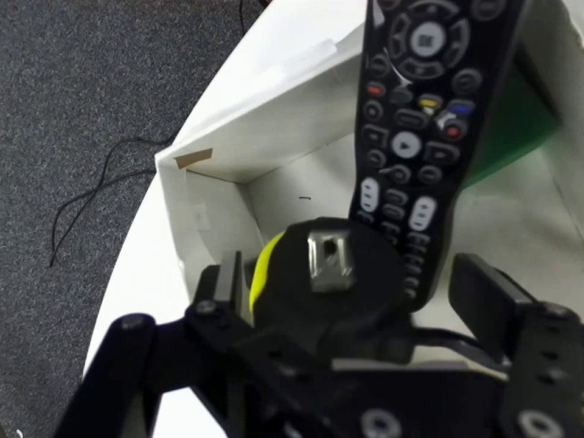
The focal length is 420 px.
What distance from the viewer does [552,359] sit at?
9.3 cm

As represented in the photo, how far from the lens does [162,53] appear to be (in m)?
1.239

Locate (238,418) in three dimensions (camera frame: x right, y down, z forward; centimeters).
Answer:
(-1.2, 4.5, 9.4)

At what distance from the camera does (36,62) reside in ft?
4.710

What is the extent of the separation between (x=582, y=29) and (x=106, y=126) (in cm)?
137.4

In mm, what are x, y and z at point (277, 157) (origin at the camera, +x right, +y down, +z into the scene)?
(-10, -39, 263)

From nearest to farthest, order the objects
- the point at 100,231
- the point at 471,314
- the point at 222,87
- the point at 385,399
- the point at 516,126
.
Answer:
1. the point at 385,399
2. the point at 471,314
3. the point at 516,126
4. the point at 222,87
5. the point at 100,231

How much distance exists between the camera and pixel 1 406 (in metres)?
1.459

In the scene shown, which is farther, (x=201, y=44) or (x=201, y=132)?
(x=201, y=44)

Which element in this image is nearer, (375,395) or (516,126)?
(375,395)

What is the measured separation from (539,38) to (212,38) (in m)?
1.148

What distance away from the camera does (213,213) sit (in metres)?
0.246

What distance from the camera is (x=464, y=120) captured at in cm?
15.7

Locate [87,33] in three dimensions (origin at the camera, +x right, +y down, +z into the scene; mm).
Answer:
(-684, -621, 1350)

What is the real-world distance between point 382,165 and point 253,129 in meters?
0.067

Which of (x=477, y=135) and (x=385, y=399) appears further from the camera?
(x=477, y=135)

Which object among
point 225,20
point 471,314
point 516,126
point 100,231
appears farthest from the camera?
point 100,231

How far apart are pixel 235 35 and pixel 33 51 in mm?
830

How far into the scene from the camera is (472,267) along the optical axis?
150 millimetres

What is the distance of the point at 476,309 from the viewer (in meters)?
0.148

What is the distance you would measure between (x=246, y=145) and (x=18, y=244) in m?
1.561

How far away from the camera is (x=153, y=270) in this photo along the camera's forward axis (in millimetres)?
326

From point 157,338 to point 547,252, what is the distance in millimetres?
215
